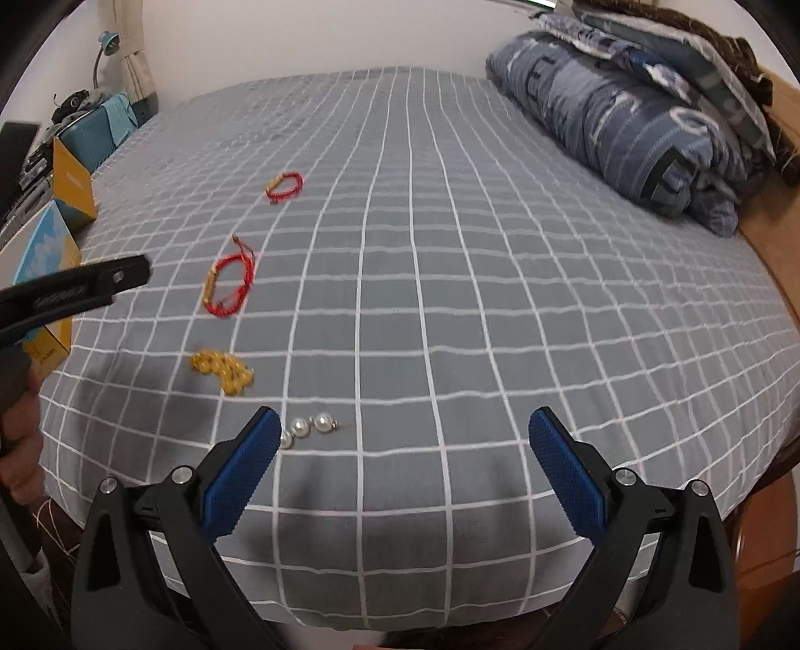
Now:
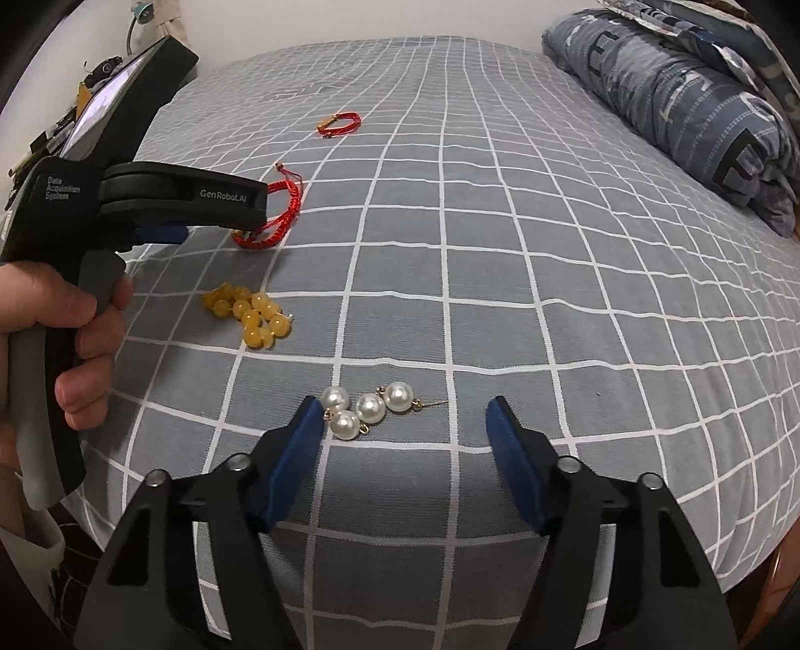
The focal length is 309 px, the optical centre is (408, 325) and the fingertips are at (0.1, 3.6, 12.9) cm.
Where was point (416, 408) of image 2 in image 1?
[335, 429]
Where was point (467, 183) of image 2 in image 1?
[382, 250]
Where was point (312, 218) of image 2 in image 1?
[263, 289]
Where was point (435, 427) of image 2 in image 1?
[348, 441]
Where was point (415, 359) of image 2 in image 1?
[335, 396]
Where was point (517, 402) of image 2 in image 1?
[404, 422]
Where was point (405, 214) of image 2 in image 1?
[331, 284]
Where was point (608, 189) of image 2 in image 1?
[513, 234]
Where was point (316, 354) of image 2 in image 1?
[271, 395]
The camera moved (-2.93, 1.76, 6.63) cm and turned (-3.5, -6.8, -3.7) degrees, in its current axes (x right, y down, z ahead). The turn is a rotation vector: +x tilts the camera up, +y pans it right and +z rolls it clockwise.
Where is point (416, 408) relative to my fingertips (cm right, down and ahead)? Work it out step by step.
Same point in image 1: (335, 429)
Lens distortion: too large to triangulate
Estimated depth ≈ 11.6 cm
Right of the camera = (x - centre x) × depth / focal length = (416 - 408) × 11.6 / 309 = 0.3 cm
Down from the camera = (y - centre y) × depth / focal length = (408 - 325) × 11.6 / 309 = 3.1 cm
Offset = (right, down, depth) - fingertips = (0.3, 3.1, 11.6) - (0.1, 3.6, 12.9) = (0.2, -0.5, -1.3) cm
Would closing now pinch that exact spot? yes
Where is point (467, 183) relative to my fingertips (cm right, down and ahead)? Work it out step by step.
Same point in image 1: (382, 250)
Lens distortion: too large to triangulate
Estimated depth ≈ 21.1 cm
Right of the camera ≈ 4.4 cm
Down from the camera ≈ -10.7 cm
Offset = (right, down, depth) - fingertips = (4.4, -10.7, 21.1) - (0.1, 3.6, 12.9) = (4.3, -14.3, 8.2) cm
Would closing now pinch that exact spot? no
